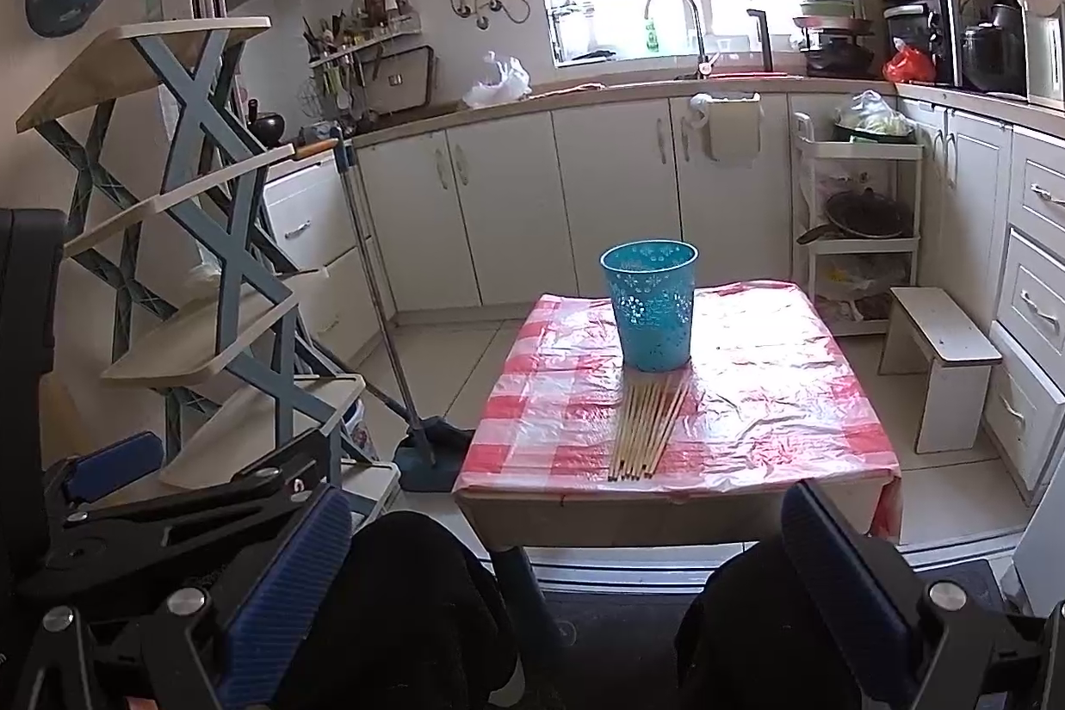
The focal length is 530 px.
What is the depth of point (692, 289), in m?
0.699
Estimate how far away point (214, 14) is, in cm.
48.3
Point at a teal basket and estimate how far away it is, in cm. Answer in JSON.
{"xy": [650, 275], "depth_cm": 66.0}
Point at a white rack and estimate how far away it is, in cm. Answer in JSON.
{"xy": [813, 151], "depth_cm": 123.3}
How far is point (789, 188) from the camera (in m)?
1.524
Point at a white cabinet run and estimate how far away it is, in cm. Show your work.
Location: (616, 155)
Edge pixels: (566, 205), (677, 190)
Size in the image = sqrt((677 - 566)^2 + (205 - 190)^2) = 112 px
Physical size ≈ 36.4 cm
Distance = focal length * physical size / size in the image = 530 * 36.4 / 112 = 172.2 cm
